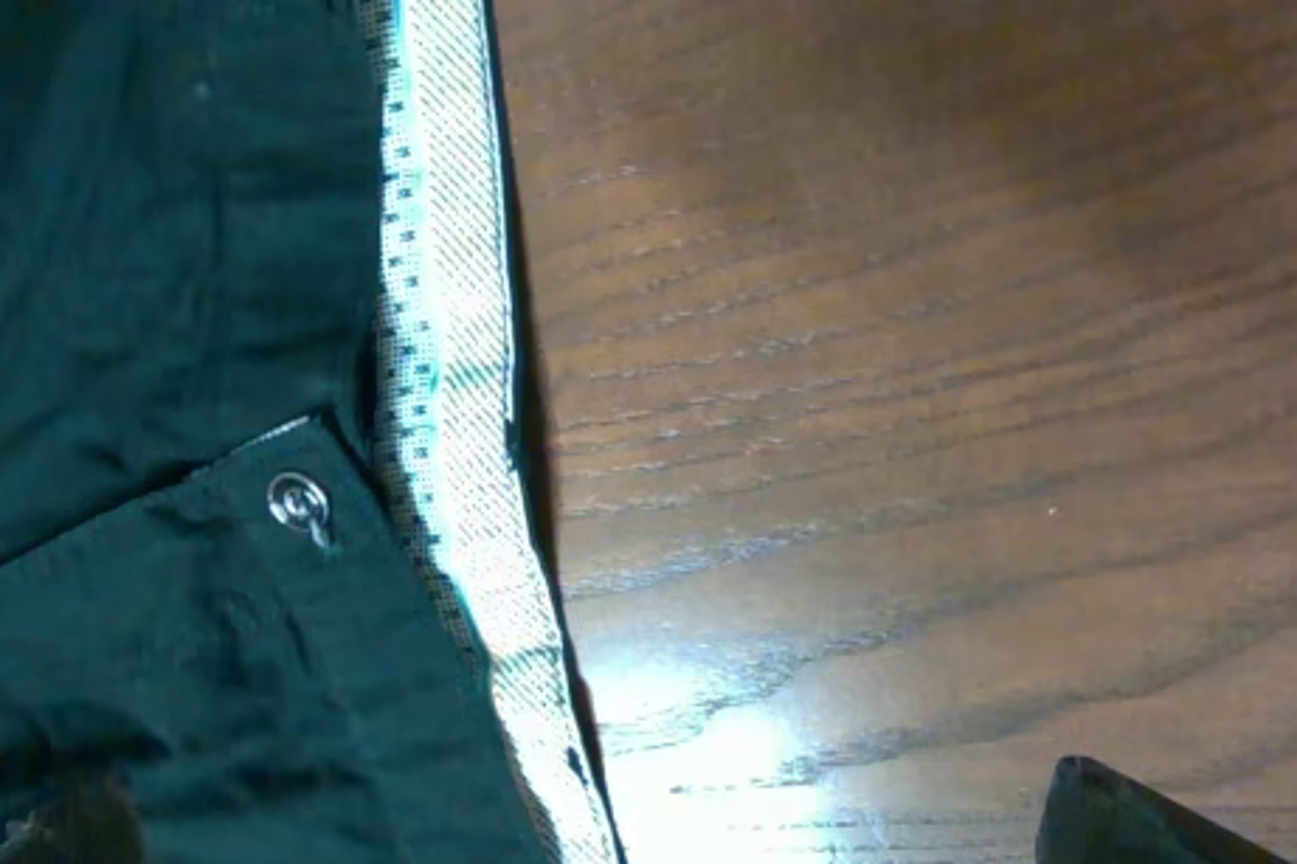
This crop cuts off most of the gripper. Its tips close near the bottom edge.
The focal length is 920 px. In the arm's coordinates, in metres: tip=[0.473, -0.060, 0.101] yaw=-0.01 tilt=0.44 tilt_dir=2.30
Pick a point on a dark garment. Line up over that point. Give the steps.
Dark garment: pixel (37, 195)
Where the gripper would land: (736, 612)
Gap right in the picture ≈ -0.184 m
Gap up in the picture ≈ 0.098 m
Picture right, in the arm's axes = (cos(yaw), sin(yaw)) = (cos(-0.01), sin(-0.01)) = (1.000, -0.010)
Picture up, in the arm's axes = (-sin(yaw), cos(yaw)) = (0.010, 1.000)
Move = gap right · picture right + gap up · picture up = -0.184 · (1.000, -0.010) + 0.098 · (0.010, 1.000) = (-0.183, 0.100) m
Goal = tip + move = (0.473, -0.060) + (-0.183, 0.100) = (0.290, 0.040) m
Distance to move = √((-0.183)² + 0.100²) = 0.209 m
Lined up before moving (within 0.02 m)? 0.209 ≥ 0.02, so no
